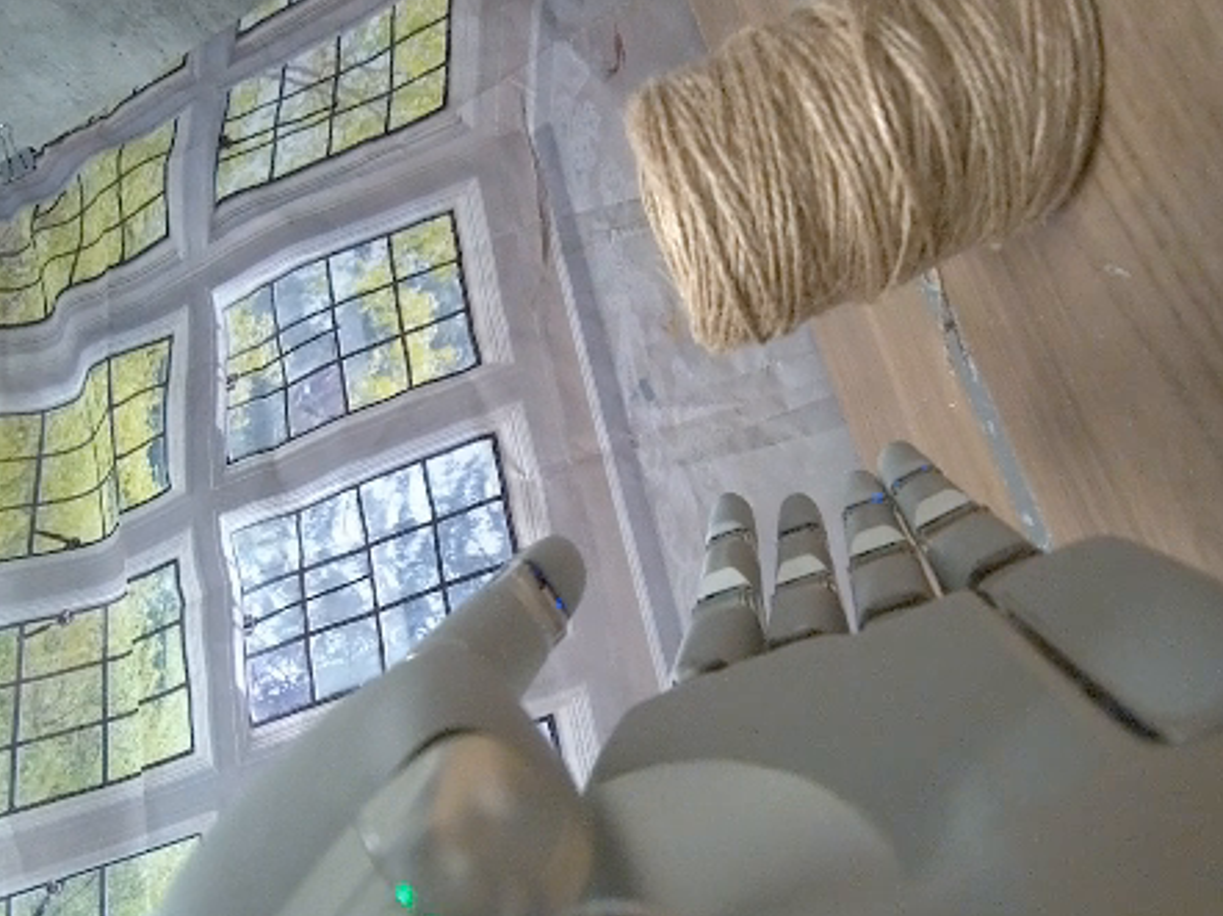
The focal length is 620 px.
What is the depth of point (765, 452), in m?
0.529
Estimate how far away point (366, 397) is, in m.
0.580
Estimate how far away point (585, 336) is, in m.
0.564
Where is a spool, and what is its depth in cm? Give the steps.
Pixel: (878, 139)
Edges: (655, 232), (1101, 30)
Size in pixels = sqrt((1101 - 655)^2 + (232 - 30)^2) = 490 px
Actual size ≈ 10.8 cm
Depth = focal length * actual size / size in pixels = 620 * 10.8 / 490 = 13.7 cm
